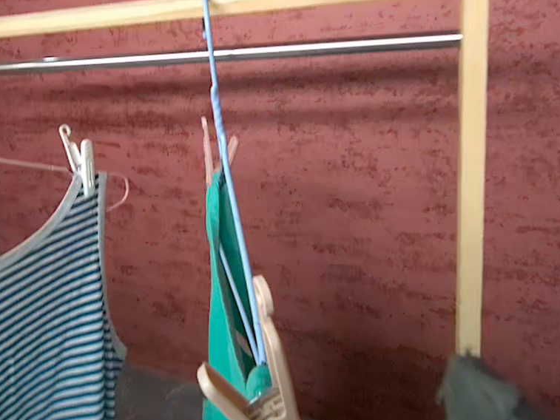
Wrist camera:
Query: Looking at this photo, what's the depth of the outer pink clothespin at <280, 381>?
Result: Around 0.206 meters.
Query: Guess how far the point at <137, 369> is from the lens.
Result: I'd estimate 0.898 meters.
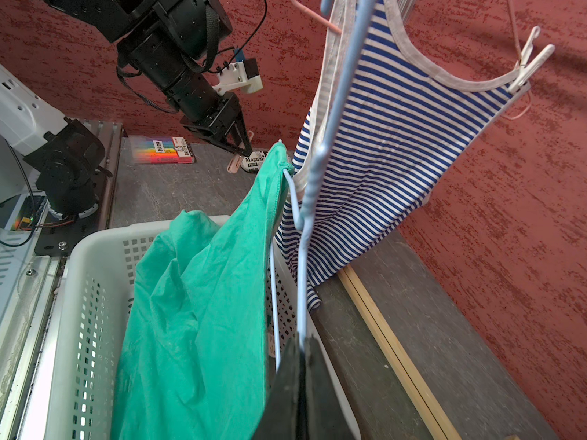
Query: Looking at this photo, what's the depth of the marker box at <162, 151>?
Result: Around 0.636 meters.
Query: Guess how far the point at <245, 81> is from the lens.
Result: I'd estimate 0.390 meters.
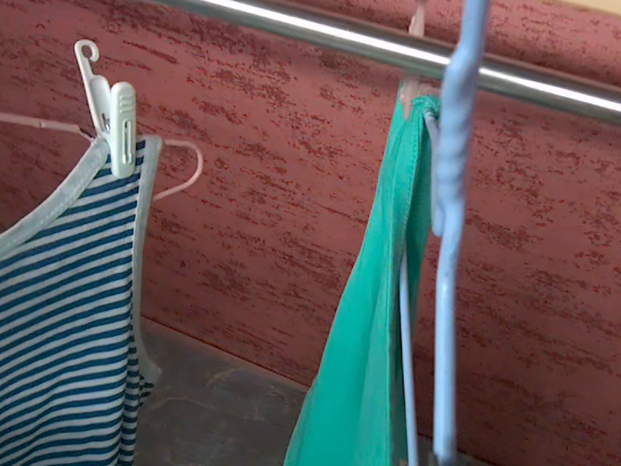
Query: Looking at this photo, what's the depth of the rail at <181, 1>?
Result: Around 0.176 meters.
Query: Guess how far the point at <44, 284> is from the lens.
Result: I'd estimate 0.369 meters.
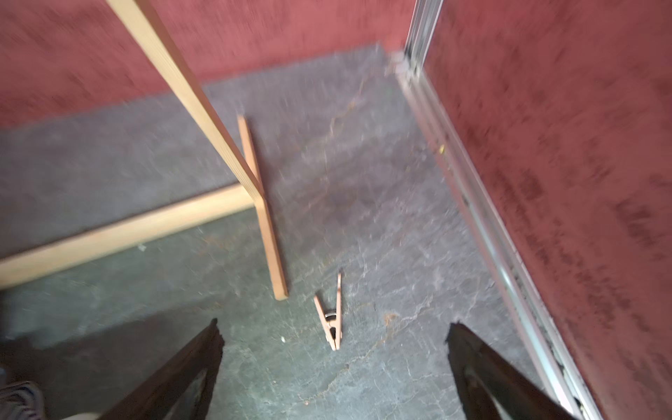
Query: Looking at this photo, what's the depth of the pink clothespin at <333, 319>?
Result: Around 0.287 meters.
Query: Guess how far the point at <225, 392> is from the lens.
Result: I'd estimate 0.264 meters.
